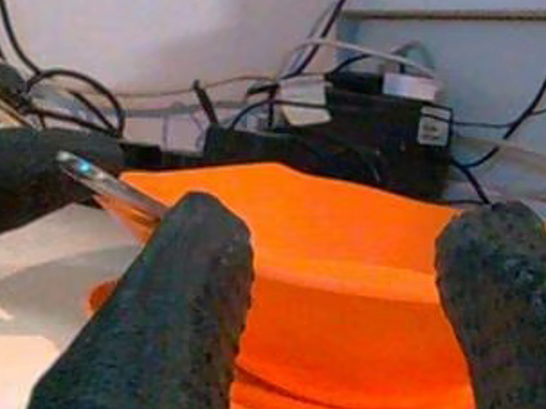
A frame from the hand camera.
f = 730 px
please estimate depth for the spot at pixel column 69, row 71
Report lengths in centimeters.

69.0 centimeters

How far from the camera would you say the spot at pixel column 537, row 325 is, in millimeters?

72 millimeters

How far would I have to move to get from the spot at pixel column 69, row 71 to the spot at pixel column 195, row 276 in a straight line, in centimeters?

65.0 centimeters

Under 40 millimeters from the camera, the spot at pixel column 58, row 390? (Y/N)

N

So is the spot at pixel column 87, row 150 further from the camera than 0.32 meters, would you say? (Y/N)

N

